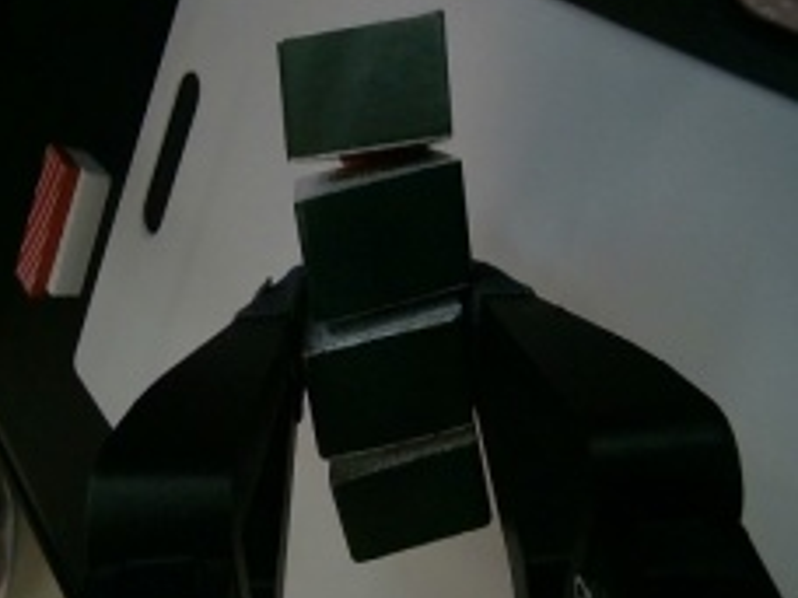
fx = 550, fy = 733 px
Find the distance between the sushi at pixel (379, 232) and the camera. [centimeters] 11.0 centimeters.
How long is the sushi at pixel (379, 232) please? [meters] 0.033 meters.
